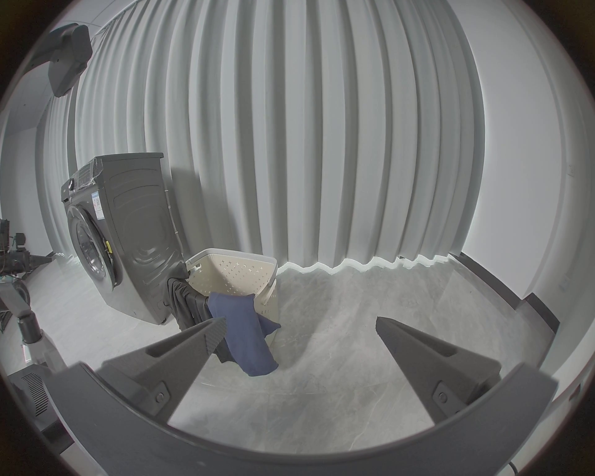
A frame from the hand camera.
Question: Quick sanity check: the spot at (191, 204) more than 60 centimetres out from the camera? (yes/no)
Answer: Yes.

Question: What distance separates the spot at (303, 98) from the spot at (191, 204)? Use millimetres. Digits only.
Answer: 937

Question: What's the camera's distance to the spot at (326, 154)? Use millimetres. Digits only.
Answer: 846

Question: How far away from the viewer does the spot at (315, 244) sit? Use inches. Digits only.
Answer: 42.3

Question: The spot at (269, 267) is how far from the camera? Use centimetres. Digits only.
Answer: 63.0

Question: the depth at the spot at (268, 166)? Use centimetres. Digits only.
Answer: 82.2

